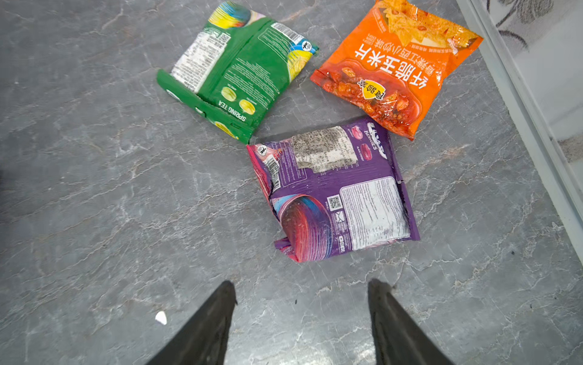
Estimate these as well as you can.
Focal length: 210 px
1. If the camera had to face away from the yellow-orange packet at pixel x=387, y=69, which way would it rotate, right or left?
left
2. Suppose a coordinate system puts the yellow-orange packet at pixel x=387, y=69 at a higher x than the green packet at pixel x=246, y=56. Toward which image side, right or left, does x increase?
right
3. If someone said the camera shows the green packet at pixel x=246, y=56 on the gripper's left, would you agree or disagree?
agree
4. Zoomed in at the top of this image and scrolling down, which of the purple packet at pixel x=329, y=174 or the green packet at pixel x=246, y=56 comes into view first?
the green packet
